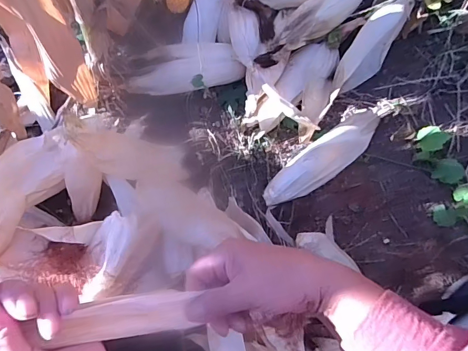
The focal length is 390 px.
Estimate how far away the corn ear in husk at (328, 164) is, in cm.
68.4
